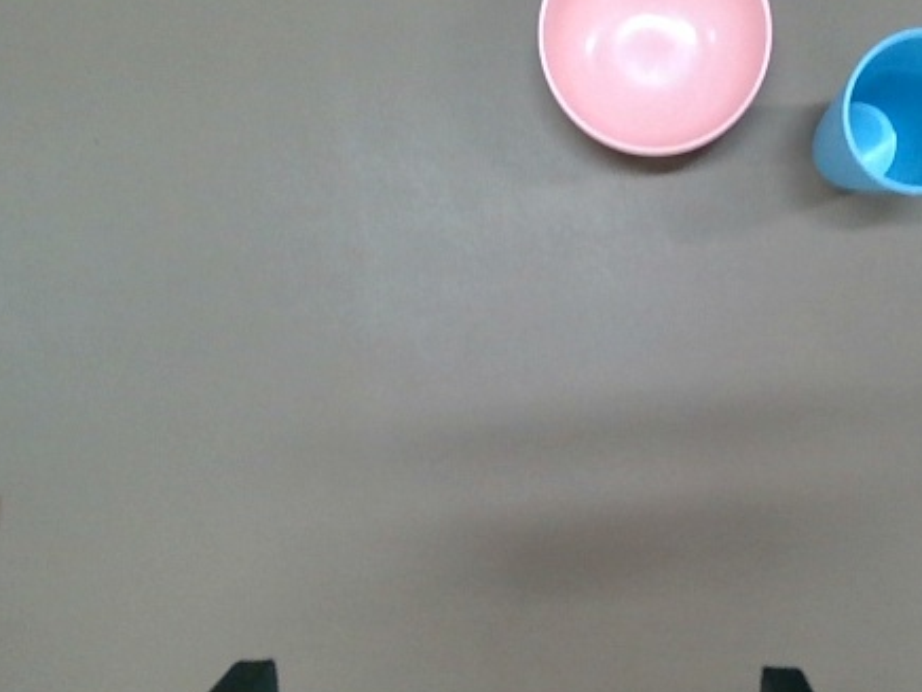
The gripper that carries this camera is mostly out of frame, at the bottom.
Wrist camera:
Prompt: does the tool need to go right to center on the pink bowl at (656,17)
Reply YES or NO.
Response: YES

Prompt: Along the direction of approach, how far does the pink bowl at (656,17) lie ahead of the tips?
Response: Around 14.5 inches to go.

